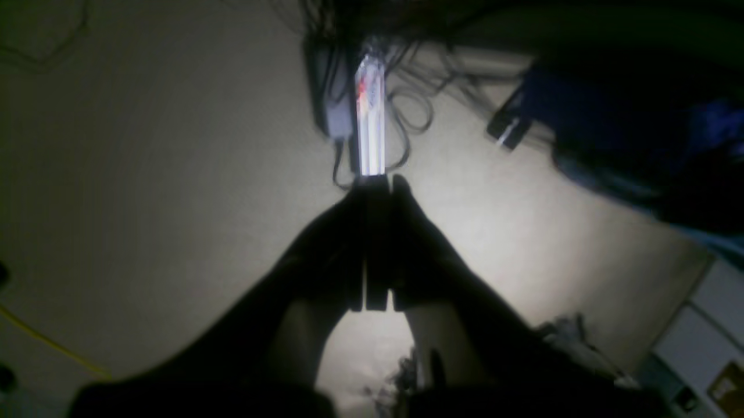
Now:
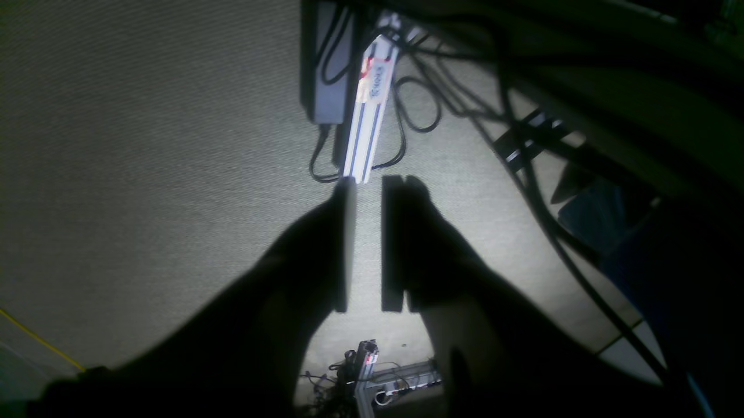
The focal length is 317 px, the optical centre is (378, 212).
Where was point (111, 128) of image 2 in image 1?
[178, 176]
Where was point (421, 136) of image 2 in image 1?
[420, 135]
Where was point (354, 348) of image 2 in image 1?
[407, 355]
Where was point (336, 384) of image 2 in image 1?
[397, 398]
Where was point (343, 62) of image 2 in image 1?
[342, 85]
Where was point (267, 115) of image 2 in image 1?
[292, 142]
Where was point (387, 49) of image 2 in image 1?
[376, 69]
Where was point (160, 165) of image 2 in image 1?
[216, 200]
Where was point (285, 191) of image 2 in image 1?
[317, 205]
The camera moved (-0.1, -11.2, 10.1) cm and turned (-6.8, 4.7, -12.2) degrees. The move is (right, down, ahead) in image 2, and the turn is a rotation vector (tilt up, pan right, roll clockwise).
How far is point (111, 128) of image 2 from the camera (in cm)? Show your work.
In image 1: (178, 176)
Lens distortion: small
With the camera's turn undone = (178, 176) rotated by (6.8, -4.7, 12.2) degrees = (151, 86)
Parallax in y = 86 − 128 = -42 px
Pixels from centre = 86 − 212 = -126 px
Depth = (focal length × move down − pixels from centre × move ahead) / parallax = (317 × (-11.2) − (-126) × 10.1) / (-42) = (-3550.4 − (-1272.6)) / (-42) = -2277.8 / (-42) = 54.2 cm
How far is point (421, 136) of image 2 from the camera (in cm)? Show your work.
In image 1: (420, 135)
Lens distortion: small
With the camera's turn undone = (420, 135) rotated by (6.8, -4.7, 12.2) degrees = (415, 103)
Parallax in y = 103 − 136 = -33 px
Pixels from centre = 103 − 212 = -109 px
Depth = (focal length × move down − pixels from centre × move ahead) / parallax = (317 × (-11.2) − (-109) × 10.1) / (-33) = (-3550.4 − (-1100.9)) / (-33) = -2449.5 / (-33) = 74.2 cm
